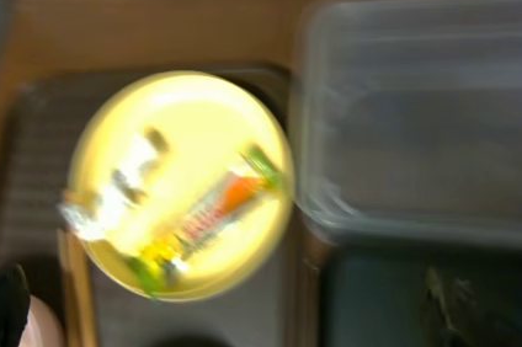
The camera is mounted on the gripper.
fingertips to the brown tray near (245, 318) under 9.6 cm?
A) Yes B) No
B
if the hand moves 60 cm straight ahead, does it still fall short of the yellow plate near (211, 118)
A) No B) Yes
A
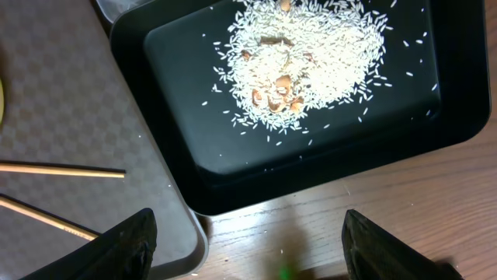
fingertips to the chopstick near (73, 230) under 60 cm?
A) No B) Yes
B
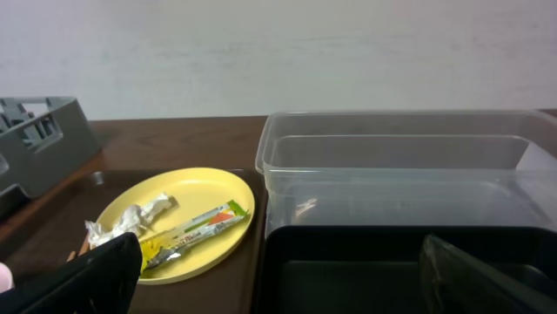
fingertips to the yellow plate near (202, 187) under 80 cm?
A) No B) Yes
B
